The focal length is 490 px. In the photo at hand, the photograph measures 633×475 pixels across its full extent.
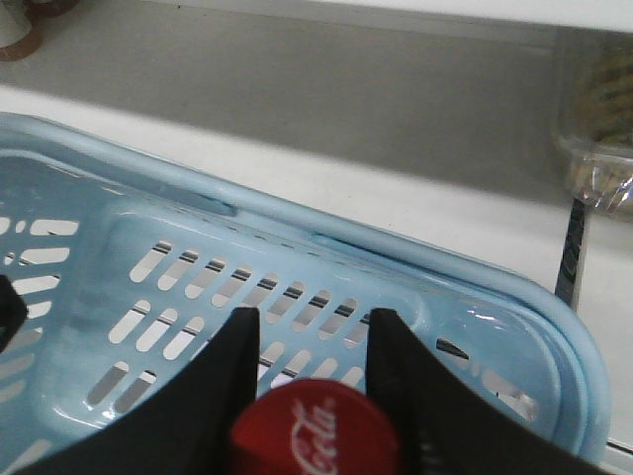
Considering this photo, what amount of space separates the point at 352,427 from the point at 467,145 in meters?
0.411

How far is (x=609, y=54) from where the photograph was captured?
1.205 ft

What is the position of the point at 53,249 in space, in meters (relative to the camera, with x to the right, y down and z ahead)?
(-0.167, 0.016, 0.316)

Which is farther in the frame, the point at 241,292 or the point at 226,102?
the point at 226,102

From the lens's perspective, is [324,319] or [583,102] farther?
[583,102]

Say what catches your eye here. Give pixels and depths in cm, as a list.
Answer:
- coke (316, 433): 7.4 cm
- basket (499, 291): 16.9 cm

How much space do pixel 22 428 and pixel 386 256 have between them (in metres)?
0.288

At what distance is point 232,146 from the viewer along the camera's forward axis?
0.500m

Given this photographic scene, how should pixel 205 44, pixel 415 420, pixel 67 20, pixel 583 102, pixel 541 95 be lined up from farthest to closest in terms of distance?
pixel 67 20 → pixel 205 44 → pixel 541 95 → pixel 583 102 → pixel 415 420

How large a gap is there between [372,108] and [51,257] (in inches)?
12.66

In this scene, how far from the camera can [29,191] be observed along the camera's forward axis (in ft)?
0.877

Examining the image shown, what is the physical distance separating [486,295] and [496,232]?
0.236m

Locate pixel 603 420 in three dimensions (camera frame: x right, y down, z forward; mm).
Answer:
(101, 69, 174)

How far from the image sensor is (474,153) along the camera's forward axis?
440 mm

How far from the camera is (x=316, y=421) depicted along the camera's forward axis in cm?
7.7

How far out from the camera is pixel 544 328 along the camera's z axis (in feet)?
0.584

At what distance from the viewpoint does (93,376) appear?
1.071ft

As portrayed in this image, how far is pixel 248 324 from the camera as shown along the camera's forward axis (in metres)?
0.108
